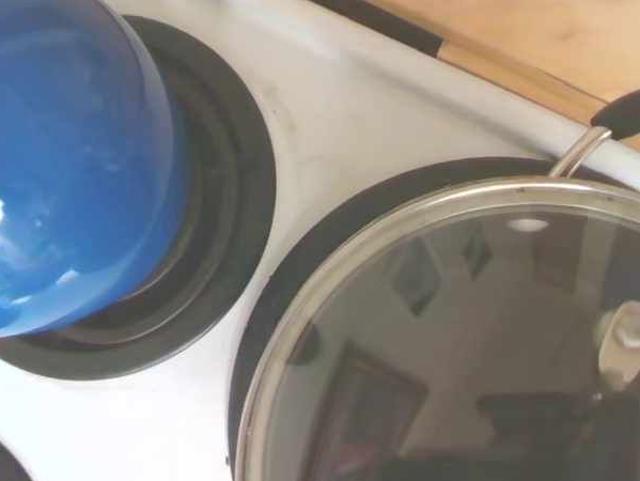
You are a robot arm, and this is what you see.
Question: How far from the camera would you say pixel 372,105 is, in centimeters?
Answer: 33.9 cm

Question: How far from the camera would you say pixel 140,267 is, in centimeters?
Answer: 30.3 cm

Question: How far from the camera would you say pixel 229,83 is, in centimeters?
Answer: 34.4 cm

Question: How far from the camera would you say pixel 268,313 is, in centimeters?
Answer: 32.0 cm

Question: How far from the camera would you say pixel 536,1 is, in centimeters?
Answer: 34.0 cm

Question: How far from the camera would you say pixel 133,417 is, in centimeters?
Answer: 32.4 cm

